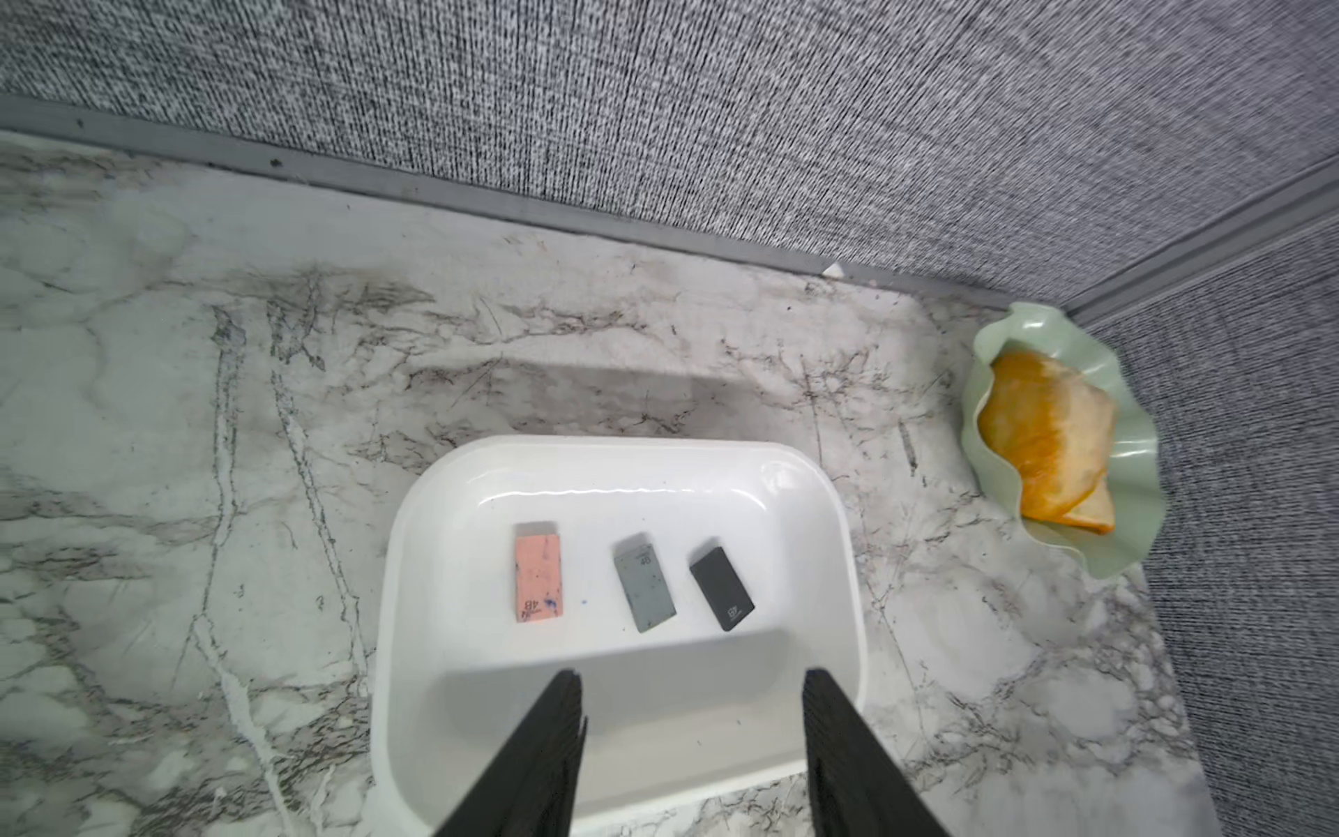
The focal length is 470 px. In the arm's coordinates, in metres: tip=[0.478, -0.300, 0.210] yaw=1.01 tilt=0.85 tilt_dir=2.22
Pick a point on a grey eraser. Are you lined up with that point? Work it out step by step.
Grey eraser: pixel (644, 583)
Spot straight below the gripper: (558, 625)
Error right in the picture ~ 0.048 m
Error up in the picture ~ 0.022 m
Picture right, in the arm's axes = (cos(yaw), sin(yaw)) = (cos(1.01), sin(1.01)) = (0.532, 0.847)
Picture up, in the arm's axes = (-sin(yaw), cos(yaw)) = (-0.847, 0.532)
Move = error right * picture right + error up * picture up = 0.048 * (0.532, 0.847) + 0.022 * (-0.847, 0.532) = (0.007, 0.052) m
New position = tip + move = (0.478, -0.300) + (0.007, 0.052) = (0.485, -0.248) m
Distance to move = sqrt(0.007**2 + 0.052**2) = 0.052 m
Lined up (within 0.02 m)? 0.052 >= 0.02, so no
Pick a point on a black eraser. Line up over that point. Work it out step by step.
Black eraser: pixel (721, 588)
Spot straight below the gripper: (558, 625)
Error right in the picture ~ 0.098 m
Error up in the picture ~ 0.019 m
Picture right, in the arm's axes = (cos(yaw), sin(yaw)) = (cos(1.01), sin(1.01)) = (0.532, 0.847)
Picture up, in the arm's axes = (-sin(yaw), cos(yaw)) = (-0.847, 0.532)
Move = error right * picture right + error up * picture up = 0.098 * (0.532, 0.847) + 0.019 * (-0.847, 0.532) = (0.036, 0.093) m
New position = tip + move = (0.478, -0.300) + (0.036, 0.093) = (0.514, -0.207) m
Distance to move = sqrt(0.036**2 + 0.093**2) = 0.100 m
Lined up before the move (within 0.02 m)? 0.100 >= 0.02, so no
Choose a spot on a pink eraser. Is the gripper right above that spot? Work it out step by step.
Pink eraser: pixel (538, 572)
Spot straight below the gripper: (558, 625)
Error right in the picture ~ -0.013 m
Error up in the picture ~ 0.027 m
Picture right, in the arm's axes = (cos(yaw), sin(yaw)) = (cos(1.01), sin(1.01)) = (0.532, 0.847)
Picture up, in the arm's axes = (-sin(yaw), cos(yaw)) = (-0.847, 0.532)
Move = error right * picture right + error up * picture up = -0.013 * (0.532, 0.847) + 0.027 * (-0.847, 0.532) = (-0.030, 0.003) m
New position = tip + move = (0.478, -0.300) + (-0.030, 0.003) = (0.448, -0.297) m
Distance to move = sqrt((-0.030)**2 + 0.003**2) = 0.030 m
Lined up (within 0.02 m)? 0.030 >= 0.02, so no
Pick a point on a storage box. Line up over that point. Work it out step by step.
Storage box: pixel (394, 580)
Spot straight below the gripper: (558, 625)
Error right in the picture ~ -0.075 m
Error up in the picture ~ 0.023 m
Picture right, in the arm's axes = (cos(yaw), sin(yaw)) = (cos(1.01), sin(1.01)) = (0.532, 0.847)
Picture up, in the arm's axes = (-sin(yaw), cos(yaw)) = (-0.847, 0.532)
Move = error right * picture right + error up * picture up = -0.075 * (0.532, 0.847) + 0.023 * (-0.847, 0.532) = (-0.059, -0.051) m
New position = tip + move = (0.478, -0.300) + (-0.059, -0.051) = (0.419, -0.351) m
Distance to move = sqrt((-0.059)**2 + (-0.051)**2) = 0.078 m
Lined up before the move (within 0.02 m)? 0.078 >= 0.02, so no
